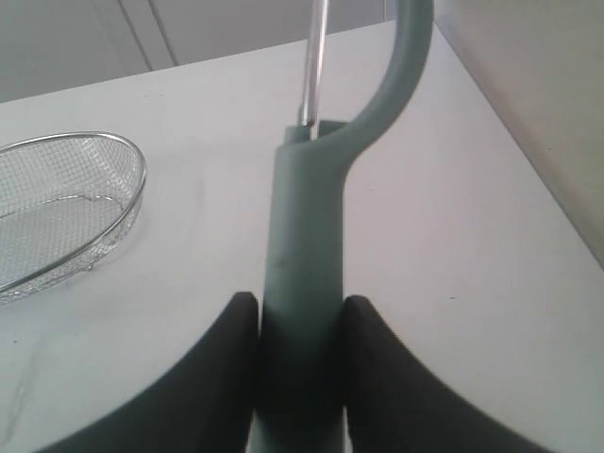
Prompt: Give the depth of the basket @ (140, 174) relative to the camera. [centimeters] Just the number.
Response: 50

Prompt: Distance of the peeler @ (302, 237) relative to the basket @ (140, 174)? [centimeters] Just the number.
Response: 44

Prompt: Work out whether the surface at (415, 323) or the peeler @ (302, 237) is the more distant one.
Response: surface at (415, 323)

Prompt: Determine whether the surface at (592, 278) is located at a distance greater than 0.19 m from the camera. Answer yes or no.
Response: yes

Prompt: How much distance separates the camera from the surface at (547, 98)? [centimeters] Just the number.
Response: 55

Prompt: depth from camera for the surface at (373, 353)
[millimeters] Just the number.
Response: 87

